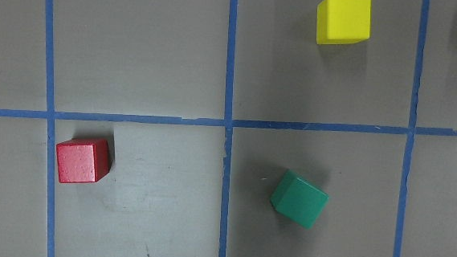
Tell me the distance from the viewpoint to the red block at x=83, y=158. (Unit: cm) 45.2
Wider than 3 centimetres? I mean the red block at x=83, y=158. Yep.
